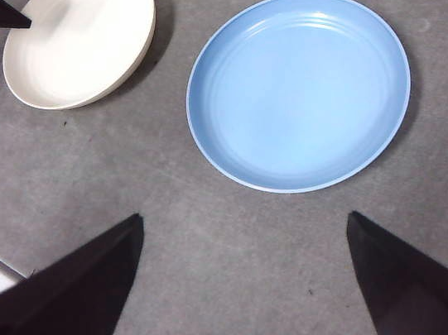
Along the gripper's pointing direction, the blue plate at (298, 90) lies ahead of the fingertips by 9.6 inches.
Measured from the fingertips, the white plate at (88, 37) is 16.0 inches away.
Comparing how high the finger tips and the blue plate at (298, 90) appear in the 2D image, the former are lower.
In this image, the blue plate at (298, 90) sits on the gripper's right.
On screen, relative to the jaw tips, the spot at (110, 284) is lower.
